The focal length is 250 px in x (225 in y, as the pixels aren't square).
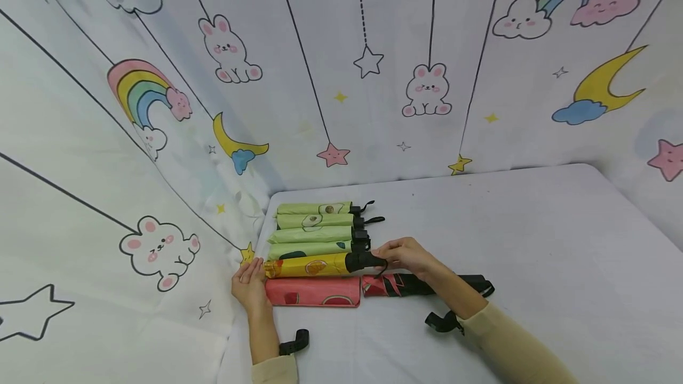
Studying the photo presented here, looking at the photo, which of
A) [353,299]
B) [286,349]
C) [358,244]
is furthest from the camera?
[358,244]

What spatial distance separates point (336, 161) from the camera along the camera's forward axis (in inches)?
30.83

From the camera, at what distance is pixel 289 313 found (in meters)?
0.586

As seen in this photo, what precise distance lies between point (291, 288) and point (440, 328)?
333mm

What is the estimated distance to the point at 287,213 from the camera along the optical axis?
77.3 centimetres

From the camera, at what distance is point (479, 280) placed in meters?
0.547

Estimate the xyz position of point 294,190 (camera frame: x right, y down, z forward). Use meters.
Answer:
(-0.162, -0.007, 0.902)

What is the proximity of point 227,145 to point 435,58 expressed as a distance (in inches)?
22.36

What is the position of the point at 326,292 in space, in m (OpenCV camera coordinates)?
(-0.030, 0.256, 0.578)

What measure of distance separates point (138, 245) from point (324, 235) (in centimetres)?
39.9

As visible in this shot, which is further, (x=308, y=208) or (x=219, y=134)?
(x=308, y=208)

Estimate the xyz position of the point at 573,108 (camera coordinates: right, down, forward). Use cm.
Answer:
(57.7, -22.8, 61.9)

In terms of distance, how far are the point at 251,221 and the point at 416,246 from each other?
0.492 metres

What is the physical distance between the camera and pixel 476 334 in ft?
1.401

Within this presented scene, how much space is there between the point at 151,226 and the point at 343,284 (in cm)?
39.9

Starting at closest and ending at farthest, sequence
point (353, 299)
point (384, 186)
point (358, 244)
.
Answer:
1. point (353, 299)
2. point (358, 244)
3. point (384, 186)

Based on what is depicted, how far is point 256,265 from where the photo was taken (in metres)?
0.647

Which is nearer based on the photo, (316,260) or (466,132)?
(316,260)

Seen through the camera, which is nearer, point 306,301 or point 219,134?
point 306,301

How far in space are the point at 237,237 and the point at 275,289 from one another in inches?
7.19

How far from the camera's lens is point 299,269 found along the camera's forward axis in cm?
59.5

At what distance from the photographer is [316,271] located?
58.5 centimetres

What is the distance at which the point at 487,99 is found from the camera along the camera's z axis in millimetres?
600
